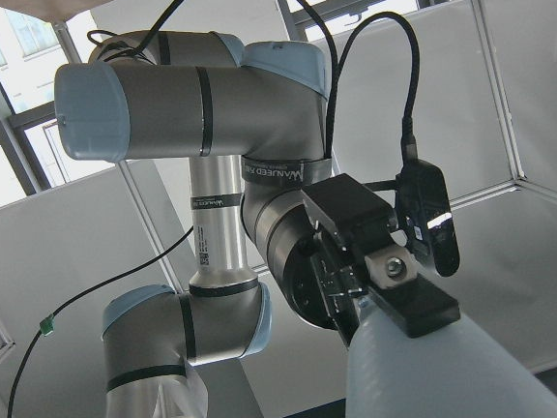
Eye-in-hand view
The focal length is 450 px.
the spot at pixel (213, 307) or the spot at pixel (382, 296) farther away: The spot at pixel (213, 307).
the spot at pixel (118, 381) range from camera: 23 inches.
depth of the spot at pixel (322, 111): 16 inches.
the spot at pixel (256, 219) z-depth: 15 inches.
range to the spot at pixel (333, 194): 8 inches.
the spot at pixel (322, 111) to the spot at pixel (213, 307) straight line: 14 inches.
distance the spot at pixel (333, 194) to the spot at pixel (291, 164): 7 inches.
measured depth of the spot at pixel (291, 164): 15 inches.
